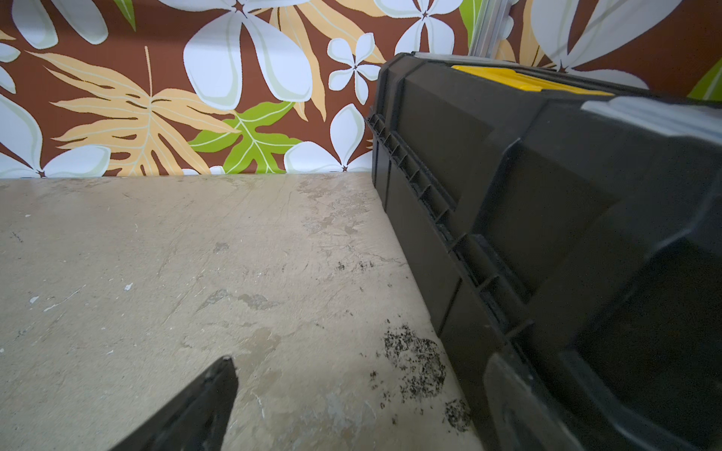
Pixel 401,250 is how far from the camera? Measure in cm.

31.2 cm

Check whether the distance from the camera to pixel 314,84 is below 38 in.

Yes

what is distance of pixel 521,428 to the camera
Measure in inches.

3.1 in

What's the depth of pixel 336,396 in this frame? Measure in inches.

7.3 in

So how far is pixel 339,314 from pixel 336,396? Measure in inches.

2.6 in

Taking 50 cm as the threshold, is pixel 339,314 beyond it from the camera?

No

